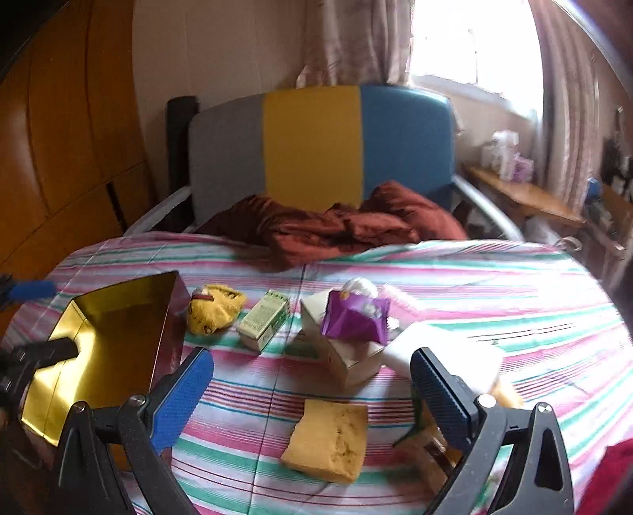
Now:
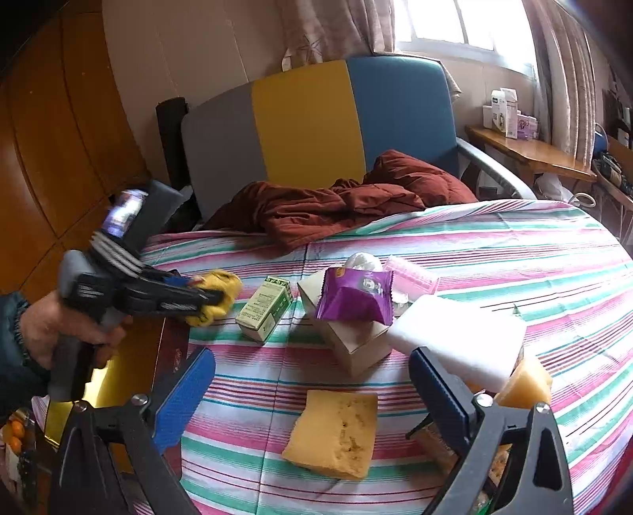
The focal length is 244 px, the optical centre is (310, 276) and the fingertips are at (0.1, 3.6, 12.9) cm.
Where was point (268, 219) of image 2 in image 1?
[272, 235]
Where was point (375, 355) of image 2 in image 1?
[367, 372]
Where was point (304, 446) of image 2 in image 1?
[303, 448]
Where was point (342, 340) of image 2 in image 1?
[340, 356]
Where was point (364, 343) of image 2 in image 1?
[360, 360]
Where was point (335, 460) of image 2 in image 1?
[331, 462]
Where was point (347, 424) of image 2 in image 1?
[341, 432]
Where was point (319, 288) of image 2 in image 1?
[323, 307]
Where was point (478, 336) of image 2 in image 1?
[463, 360]
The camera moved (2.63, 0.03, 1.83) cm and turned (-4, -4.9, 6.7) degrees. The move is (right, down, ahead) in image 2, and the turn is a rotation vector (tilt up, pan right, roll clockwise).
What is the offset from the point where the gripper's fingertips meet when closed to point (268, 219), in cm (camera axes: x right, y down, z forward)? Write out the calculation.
Same point in image 1: (272, 235)
Lens distortion: small
With the camera's turn undone = (272, 235) rotated by (4, 4.9, -6.7) degrees = (287, 221)
Shift in x = 287 - 268 = 19 px
Pixels from centre = 287 - 310 = -23 px
Depth = (focal length · move right - pixels from centre · move ahead) / shift = (244 · 2.63 - (-23) · 1.83) / 19 = (641.72 - (-42.09)) / 19 = 683.81 / 19 = 36.0 cm
Right of the camera ≈ -6.4 cm
Down from the camera ≈ -8.6 cm
Offset = (right, down, depth) - fingertips = (-6.4, -8.6, 36.0) - (0.1, 3.6, 12.9) = (-6.5, -12.2, 23.1) cm
Would closing now pinch that exact spot? no
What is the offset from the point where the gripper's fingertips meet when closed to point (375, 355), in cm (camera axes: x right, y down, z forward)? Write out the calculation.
Same point in image 1: (367, 372)
Lens distortion: small
With the camera's turn undone = (367, 372) rotated by (4, 4.9, -6.7) degrees = (398, 347)
Shift in x = 398 - 375 = 23 px
Pixels from centre = 398 - 310 = 88 px
Depth = (focal length · move right - pixels from centre · move ahead) / shift = (244 · 2.63 - 88 · 1.83) / 23 = (641.72 - 161.04) / 23 = 480.68 / 23 = 20.9 cm
Right of the camera ≈ 5.9 cm
Down from the camera ≈ 7.2 cm
Offset = (right, down, depth) - fingertips = (5.9, 7.2, 20.9) - (0.1, 3.6, 12.9) = (5.8, 3.6, 8.0) cm
Would closing now pinch that exact spot? no
